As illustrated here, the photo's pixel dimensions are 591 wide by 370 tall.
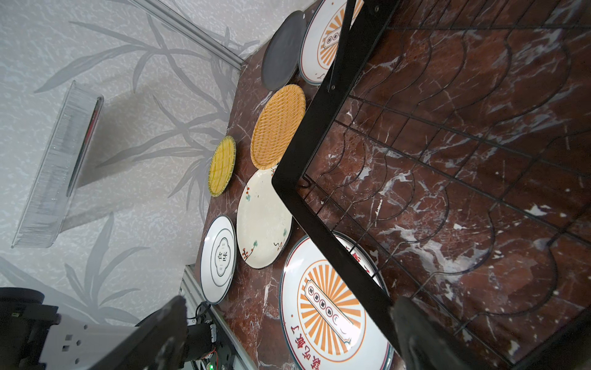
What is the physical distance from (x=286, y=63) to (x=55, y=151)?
1.778 ft

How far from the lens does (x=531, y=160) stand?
0.568 feet

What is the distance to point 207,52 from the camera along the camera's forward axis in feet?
2.415

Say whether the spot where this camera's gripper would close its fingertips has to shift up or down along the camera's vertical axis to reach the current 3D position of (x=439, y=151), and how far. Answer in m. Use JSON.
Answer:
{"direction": "up", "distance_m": 0.086}

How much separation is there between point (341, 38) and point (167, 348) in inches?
11.97

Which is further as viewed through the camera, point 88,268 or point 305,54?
point 88,268

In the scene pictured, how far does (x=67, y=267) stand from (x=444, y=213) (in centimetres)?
85.5

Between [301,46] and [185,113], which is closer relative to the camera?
[301,46]

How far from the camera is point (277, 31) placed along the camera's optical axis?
55.0 centimetres

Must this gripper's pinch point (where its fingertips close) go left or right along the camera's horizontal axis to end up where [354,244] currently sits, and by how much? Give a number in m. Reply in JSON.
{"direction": "right", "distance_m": 0.084}

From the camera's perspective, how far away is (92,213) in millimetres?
588

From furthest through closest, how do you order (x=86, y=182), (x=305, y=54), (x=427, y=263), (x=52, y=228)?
(x=86, y=182)
(x=52, y=228)
(x=305, y=54)
(x=427, y=263)

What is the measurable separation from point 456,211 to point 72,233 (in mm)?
839

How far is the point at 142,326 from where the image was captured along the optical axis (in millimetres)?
74

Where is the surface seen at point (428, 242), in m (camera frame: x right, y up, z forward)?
(0.146, -0.054, 0.216)

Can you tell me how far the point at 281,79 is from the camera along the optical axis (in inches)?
18.86

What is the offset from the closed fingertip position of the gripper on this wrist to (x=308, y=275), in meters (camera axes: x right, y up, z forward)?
(0.033, -0.078, 0.225)

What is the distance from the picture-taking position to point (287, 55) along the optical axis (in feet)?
1.611

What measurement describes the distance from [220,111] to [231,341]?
0.680 m

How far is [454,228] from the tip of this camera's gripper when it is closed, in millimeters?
196

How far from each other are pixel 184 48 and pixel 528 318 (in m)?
0.916

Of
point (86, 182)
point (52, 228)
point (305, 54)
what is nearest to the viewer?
point (305, 54)

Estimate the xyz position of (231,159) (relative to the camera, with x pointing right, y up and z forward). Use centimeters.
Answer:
(-16.3, 7.2, 60.5)

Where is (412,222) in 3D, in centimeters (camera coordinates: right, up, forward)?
(13.8, -3.7, 23.1)

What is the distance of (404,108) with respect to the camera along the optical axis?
0.864 ft

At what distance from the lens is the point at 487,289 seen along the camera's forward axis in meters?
0.177

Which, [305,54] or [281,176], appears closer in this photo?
[281,176]
